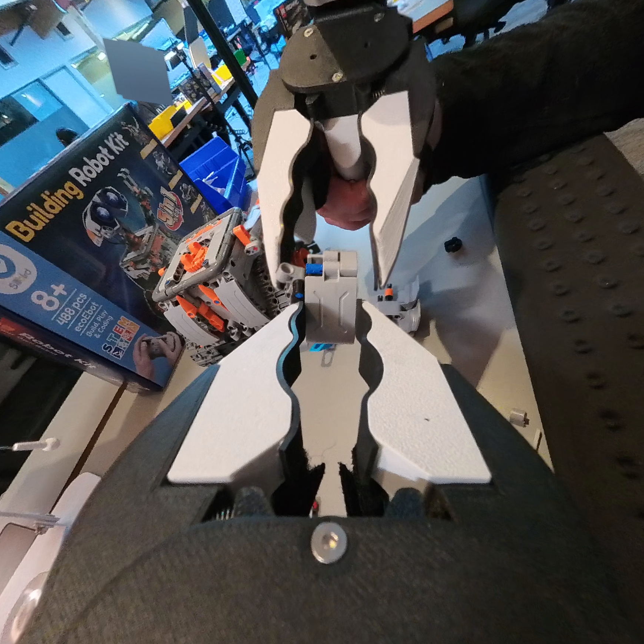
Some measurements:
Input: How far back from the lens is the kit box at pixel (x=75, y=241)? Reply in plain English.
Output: I'd estimate 0.337 meters.
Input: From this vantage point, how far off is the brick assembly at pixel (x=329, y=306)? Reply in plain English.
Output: Depth: 0.140 meters.
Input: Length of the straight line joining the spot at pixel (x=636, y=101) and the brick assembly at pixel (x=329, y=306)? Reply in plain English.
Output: 0.315 meters or so.
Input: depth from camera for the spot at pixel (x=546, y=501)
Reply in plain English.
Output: That's 0.055 meters.
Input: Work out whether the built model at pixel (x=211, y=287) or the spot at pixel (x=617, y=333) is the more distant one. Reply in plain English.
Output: The built model at pixel (x=211, y=287) is further.
